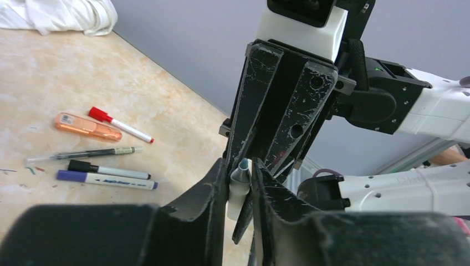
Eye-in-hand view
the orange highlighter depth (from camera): 32.4 cm
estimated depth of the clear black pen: 28.5 cm
